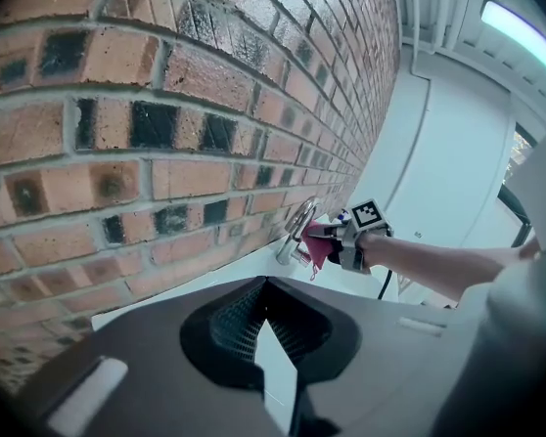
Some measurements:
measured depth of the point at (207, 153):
6 inches.
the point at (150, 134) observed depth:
4 inches.
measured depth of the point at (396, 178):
48 inches.
